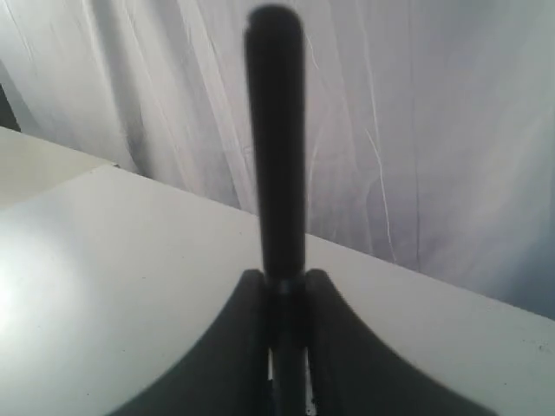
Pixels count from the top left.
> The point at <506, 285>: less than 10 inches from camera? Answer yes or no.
No.
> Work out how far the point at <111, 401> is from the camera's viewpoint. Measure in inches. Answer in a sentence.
The picture puts the point at <111, 401> at a depth of 17.6 inches.
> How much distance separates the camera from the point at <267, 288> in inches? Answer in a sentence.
The camera is separated from the point at <267, 288> by 4.0 inches.
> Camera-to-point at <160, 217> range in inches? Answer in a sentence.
The camera is separated from the point at <160, 217> by 31.6 inches.
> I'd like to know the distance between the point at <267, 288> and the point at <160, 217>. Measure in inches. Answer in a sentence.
The actual distance between the point at <267, 288> and the point at <160, 217> is close to 28.9 inches.
